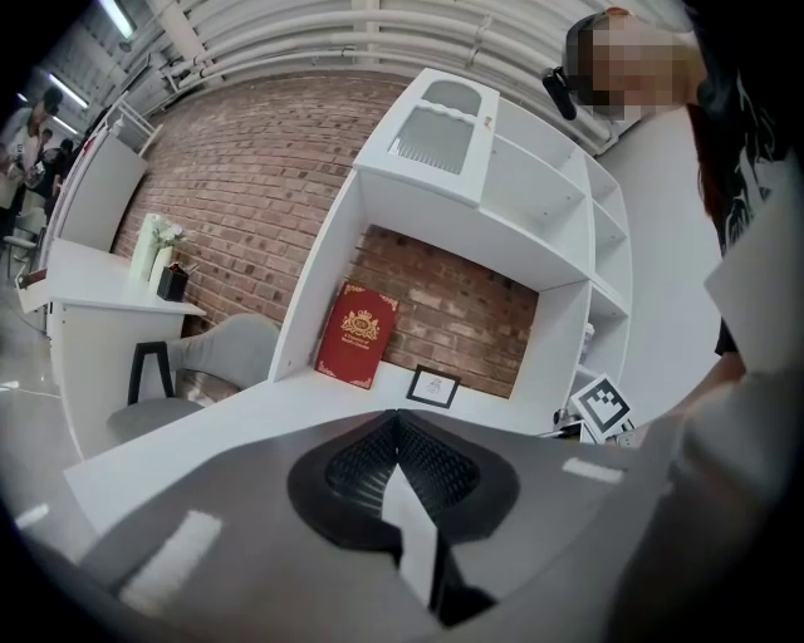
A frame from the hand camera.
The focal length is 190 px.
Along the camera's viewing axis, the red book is 53 cm out.
